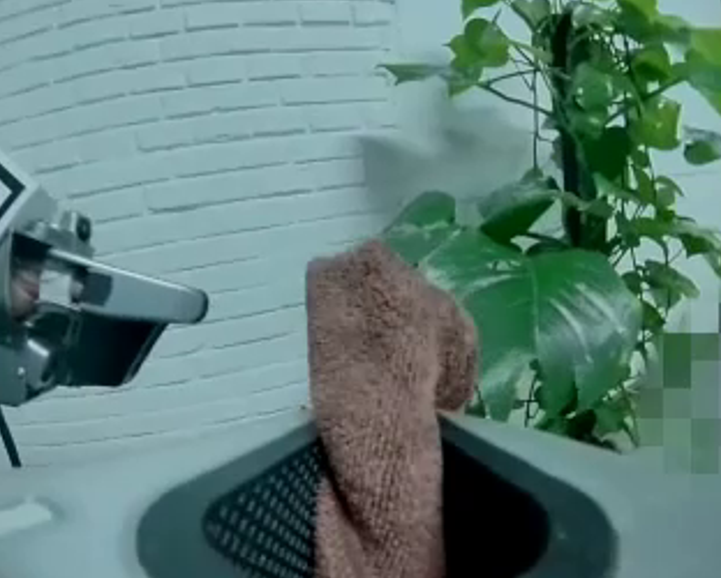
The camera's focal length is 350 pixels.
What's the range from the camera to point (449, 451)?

around 85mm

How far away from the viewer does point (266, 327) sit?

around 795mm

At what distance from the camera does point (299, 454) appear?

around 84mm

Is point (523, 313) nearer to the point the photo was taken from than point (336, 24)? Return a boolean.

true

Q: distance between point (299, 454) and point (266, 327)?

around 739mm

